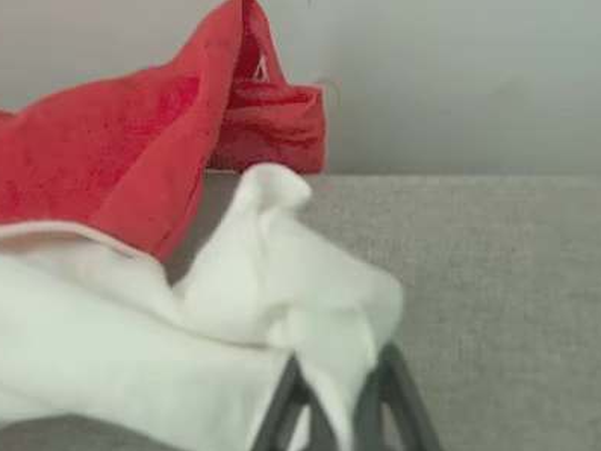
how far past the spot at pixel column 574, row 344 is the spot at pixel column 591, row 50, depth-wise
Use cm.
17.3 centimeters
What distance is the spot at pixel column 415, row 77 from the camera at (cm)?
37.7 centimeters
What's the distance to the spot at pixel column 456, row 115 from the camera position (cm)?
39.2 centimeters
